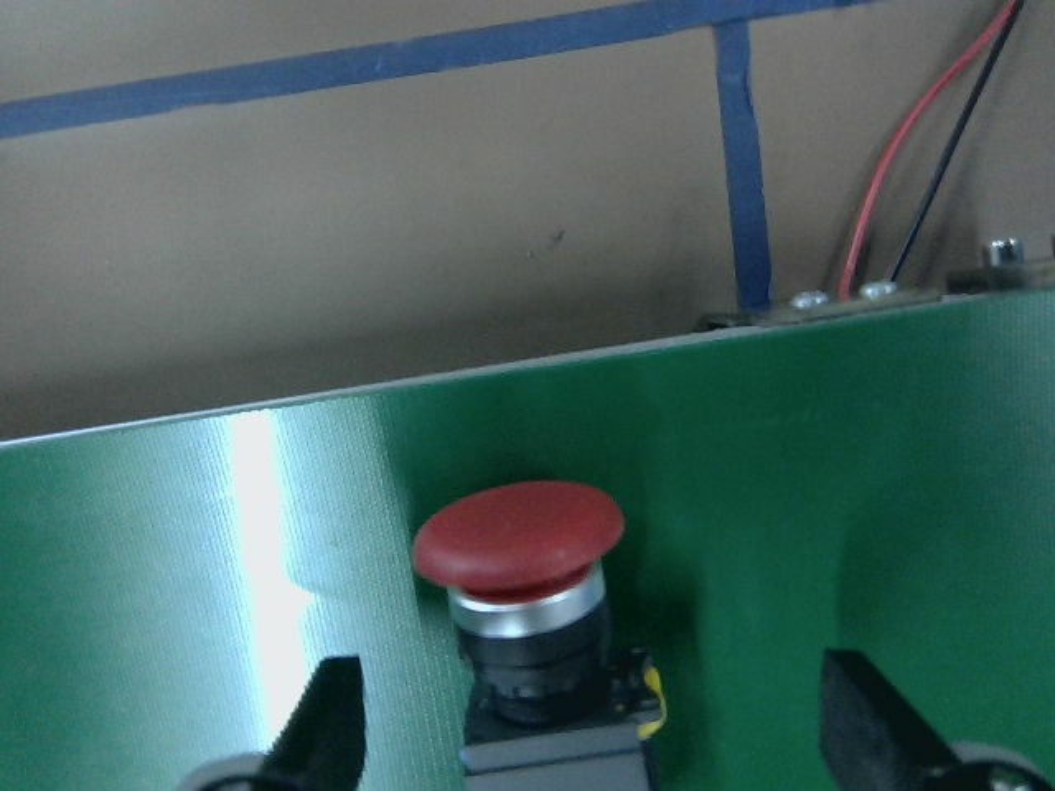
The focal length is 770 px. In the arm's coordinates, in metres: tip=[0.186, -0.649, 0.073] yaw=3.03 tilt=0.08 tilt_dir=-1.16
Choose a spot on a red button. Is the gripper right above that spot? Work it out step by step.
Red button: pixel (518, 542)
Spot straight below the gripper: (587, 671)
Gap right in the picture ≈ -0.013 m
Gap up in the picture ≈ 0.032 m
Picture right, in the arm's axes = (cos(yaw), sin(yaw)) = (cos(3.03), sin(3.03)) = (-0.994, 0.111)
Picture up, in the arm's axes = (-sin(yaw), cos(yaw)) = (-0.111, -0.994)
Move = gap right · picture right + gap up · picture up = -0.013 · (-0.994, 0.111) + 0.032 · (-0.111, -0.994) = (0.009, -0.033) m
Target = tip + move = (0.186, -0.649) + (0.009, -0.033) = (0.195, -0.682) m
Length of the move = √(0.009² + (-0.033)²) = 0.034 m
Lined up (within 0.02 m)? 0.034 ≥ 0.02, so no
